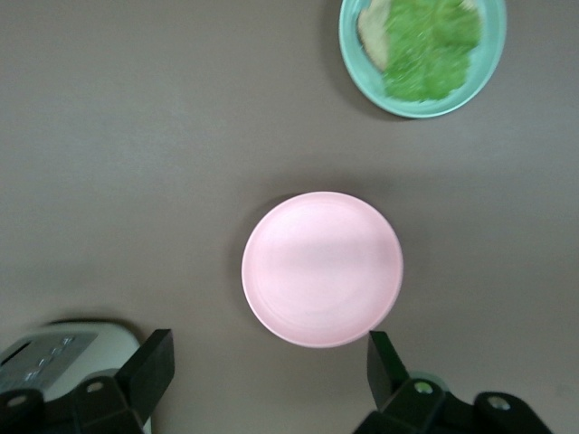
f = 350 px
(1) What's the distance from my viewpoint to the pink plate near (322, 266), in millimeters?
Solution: approximately 453 millimeters
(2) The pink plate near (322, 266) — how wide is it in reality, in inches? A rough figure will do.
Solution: approximately 8 inches
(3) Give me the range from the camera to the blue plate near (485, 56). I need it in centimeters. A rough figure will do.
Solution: approximately 42 centimeters
